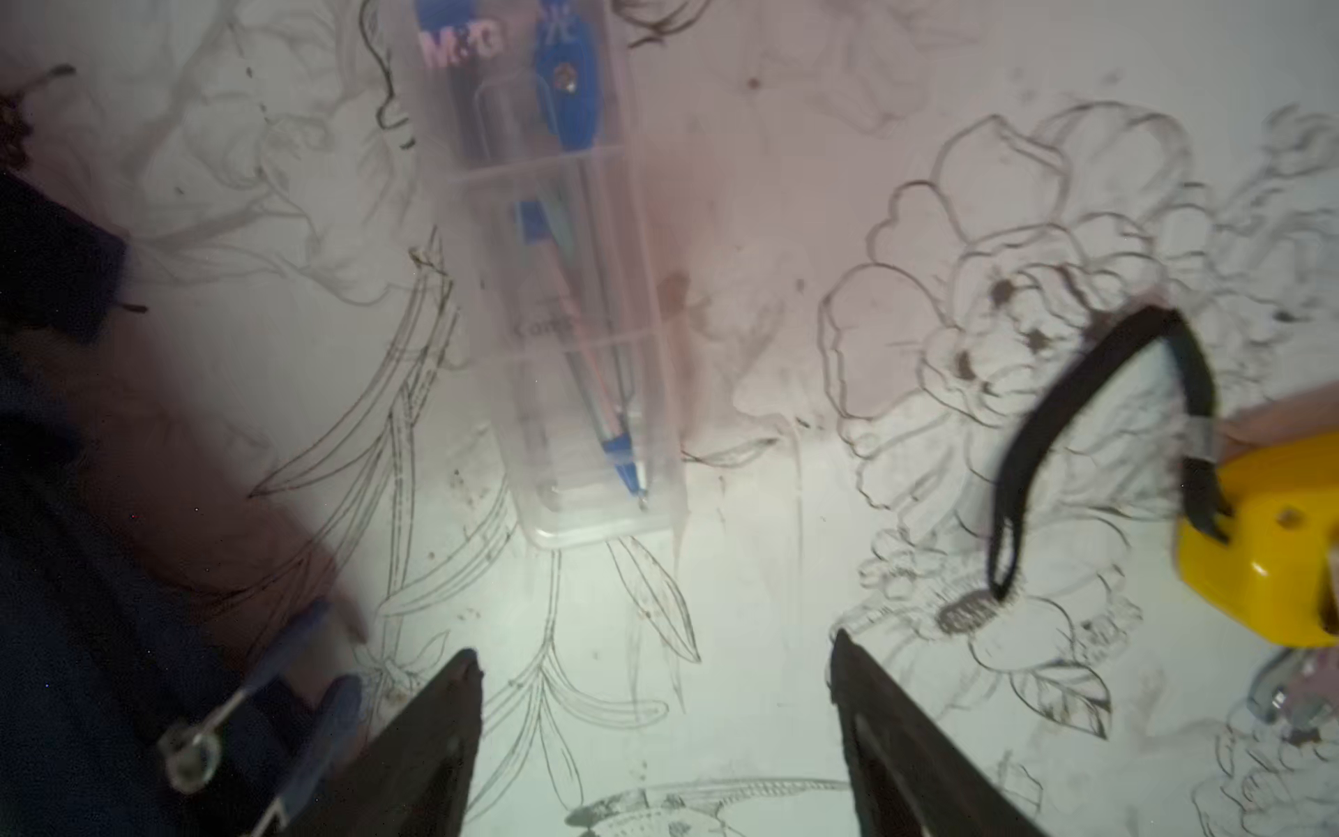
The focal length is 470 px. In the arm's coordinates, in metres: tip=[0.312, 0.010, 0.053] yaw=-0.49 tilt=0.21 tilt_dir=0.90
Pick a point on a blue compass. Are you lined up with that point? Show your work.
Blue compass: at (558, 95)
Spot straight below the gripper: (645, 552)
Error right in the picture: about -0.016 m
Error up in the picture: about 0.105 m
Picture right, in the arm's axes = (cos(yaw), sin(yaw)) = (cos(-0.49), sin(-0.49)) = (0.882, -0.471)
Picture up, in the arm's axes = (-sin(yaw), cos(yaw)) = (0.471, 0.882)
Move = error right * picture right + error up * picture up = -0.016 * (0.882, -0.471) + 0.105 * (0.471, 0.882) = (0.035, 0.100) m
Goal = tip + move = (0.312, 0.010) + (0.035, 0.100) = (0.347, 0.110) m
Distance to move = sqrt(0.035^2 + 0.100^2) = 0.106 m
Lined up (within 0.02 m)? 0.106 >= 0.02, so no
